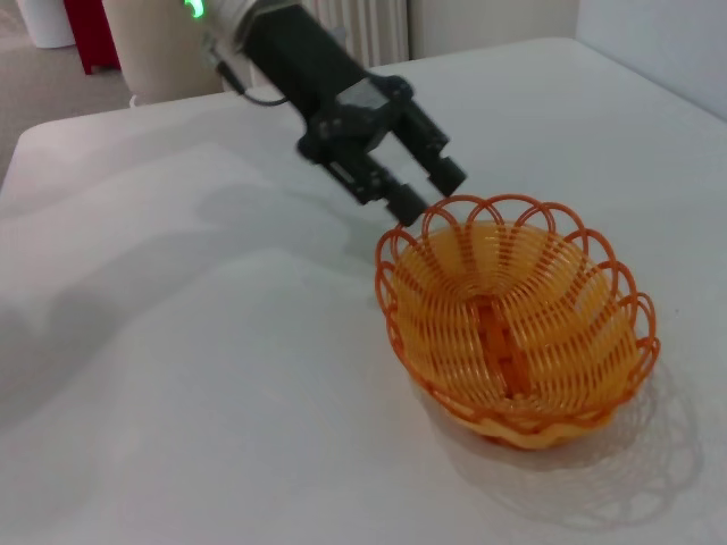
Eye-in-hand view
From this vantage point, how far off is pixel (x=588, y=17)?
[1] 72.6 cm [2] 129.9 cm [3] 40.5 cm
[1]
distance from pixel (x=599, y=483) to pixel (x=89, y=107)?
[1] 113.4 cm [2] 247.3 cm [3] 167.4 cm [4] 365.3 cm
[2]
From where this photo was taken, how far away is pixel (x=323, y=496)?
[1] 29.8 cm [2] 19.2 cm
[1]
